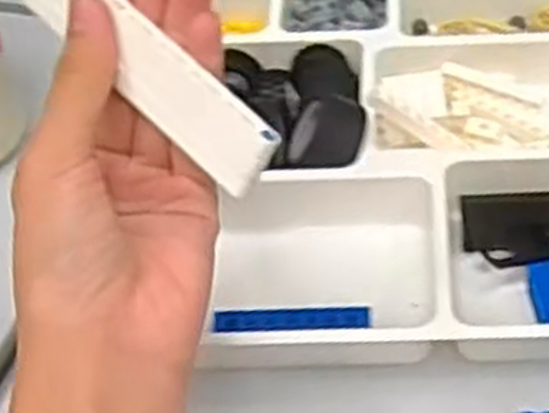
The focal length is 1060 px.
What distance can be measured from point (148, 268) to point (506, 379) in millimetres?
151

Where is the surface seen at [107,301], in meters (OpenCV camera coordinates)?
(-0.050, 0.028, 0.328)

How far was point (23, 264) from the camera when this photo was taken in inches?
13.10

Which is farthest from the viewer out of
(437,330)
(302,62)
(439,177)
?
(302,62)

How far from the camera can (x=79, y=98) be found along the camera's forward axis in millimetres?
345

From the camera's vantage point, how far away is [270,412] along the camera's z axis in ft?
1.33

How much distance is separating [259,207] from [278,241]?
0.074ft

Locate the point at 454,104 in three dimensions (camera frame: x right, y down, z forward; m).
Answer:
(0.085, -0.048, 0.494)

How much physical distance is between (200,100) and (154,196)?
0.05m

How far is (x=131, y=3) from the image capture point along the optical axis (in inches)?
14.04

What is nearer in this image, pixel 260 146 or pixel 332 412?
pixel 260 146

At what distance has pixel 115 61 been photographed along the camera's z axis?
35.1 centimetres

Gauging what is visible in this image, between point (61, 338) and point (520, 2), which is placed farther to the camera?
point (520, 2)

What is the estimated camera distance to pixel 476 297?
432 mm

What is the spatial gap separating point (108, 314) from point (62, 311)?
13mm

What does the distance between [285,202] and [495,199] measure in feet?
0.31

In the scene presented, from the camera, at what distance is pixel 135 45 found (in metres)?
0.35

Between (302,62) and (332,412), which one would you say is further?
(302,62)

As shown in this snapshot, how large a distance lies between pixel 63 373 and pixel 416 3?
11.86 inches

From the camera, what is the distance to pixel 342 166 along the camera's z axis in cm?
45.3

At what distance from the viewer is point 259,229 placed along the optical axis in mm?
471

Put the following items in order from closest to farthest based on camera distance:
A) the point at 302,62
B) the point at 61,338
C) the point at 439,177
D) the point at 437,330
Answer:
1. the point at 61,338
2. the point at 437,330
3. the point at 439,177
4. the point at 302,62

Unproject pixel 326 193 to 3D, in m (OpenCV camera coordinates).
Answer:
(0.024, -0.006, 0.482)
